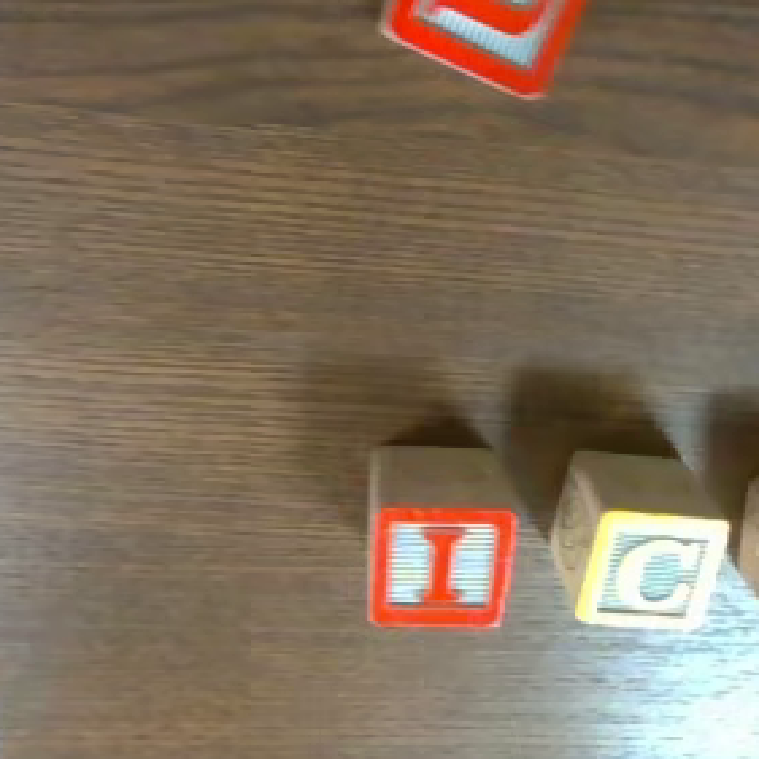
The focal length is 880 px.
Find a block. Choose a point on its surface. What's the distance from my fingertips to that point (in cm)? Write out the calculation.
Where the fingertips would meet: pixel (416, 706), depth ≈ 9.5 cm
Block: pixel (644, 530), depth ≈ 19.3 cm
Forward = object depth - fingertip depth = 19.3 - 9.5 = 9.8 cm
Right of the fingertips ≈ 4.9 cm
Down from the fingertips ≈ -0.4 cm
Distance = sqrt(forward^2 + right^2 + down^2) = sqrt(9.8^2 + 4.9^2 + (-0.4)^2) = 11.0 cm
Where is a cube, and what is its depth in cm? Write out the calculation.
Position in the image: (444, 506)
Edges: (441, 626), (445, 450)
Apparent span = sqrt((445 - 441)^2 + (626 - 450)^2) = 176 px
Physical span ≈ 4.0 cm
Depth = focal length * physical span / apparent span = 880 * 4.0 / 176 = 20.0 cm
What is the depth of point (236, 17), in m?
0.17
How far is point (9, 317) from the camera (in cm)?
19.4
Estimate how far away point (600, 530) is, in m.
0.19
